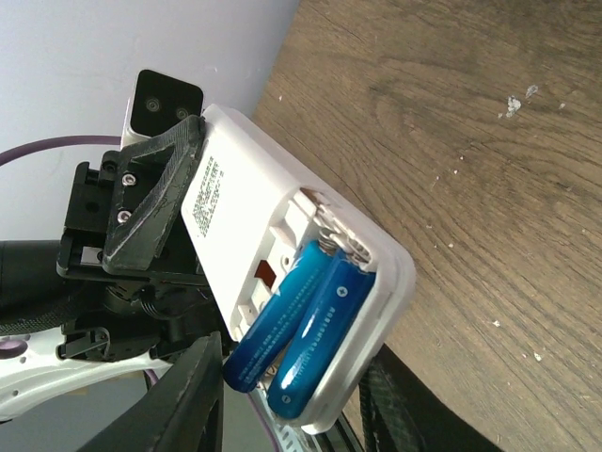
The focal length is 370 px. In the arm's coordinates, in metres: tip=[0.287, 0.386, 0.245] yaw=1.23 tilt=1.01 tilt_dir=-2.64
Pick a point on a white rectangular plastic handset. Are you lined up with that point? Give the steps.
White rectangular plastic handset: at (256, 207)
Going straight down, the gripper lands at: (572, 315)
Error right in the image: about -0.011 m
Error up in the image: about 0.040 m
Image right, in the arm's axes = (cos(yaw), sin(yaw)) = (cos(1.23), sin(1.23)) = (0.334, 0.942)
Image up, in the arm's axes = (-sin(yaw), cos(yaw)) = (-0.942, 0.334)
Move = error right * image right + error up * image up = -0.011 * (0.334, 0.942) + 0.040 * (-0.942, 0.334) = (-0.041, 0.003) m
New position = tip + move = (0.287, 0.386) + (-0.041, 0.003) = (0.246, 0.389) m
Distance to move = sqrt((-0.041)^2 + 0.003^2) = 0.041 m
Lined up (within 0.02 m)? 0.041 >= 0.02, so no
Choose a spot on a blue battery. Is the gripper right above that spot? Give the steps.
Blue battery: at (345, 286)
Going straight down, the gripper lands at: (572, 315)
Error right in the image: about 0.022 m (measured in the arm's xy plane; from this camera angle, the point appears left of the landing spot)
Error up in the image: about 0.018 m
Image right, in the arm's axes = (cos(yaw), sin(yaw)) = (cos(1.23), sin(1.23)) = (0.334, 0.942)
Image up, in the arm's axes = (-sin(yaw), cos(yaw)) = (-0.942, 0.334)
Move = error right * image right + error up * image up = 0.022 * (0.334, 0.942) + 0.018 * (-0.942, 0.334) = (-0.010, 0.027) m
New position = tip + move = (0.287, 0.386) + (-0.010, 0.027) = (0.277, 0.413) m
Distance to move = sqrt((-0.010)^2 + 0.027^2) = 0.029 m
Lined up (within 0.02 m)? 0.029 >= 0.02, so no
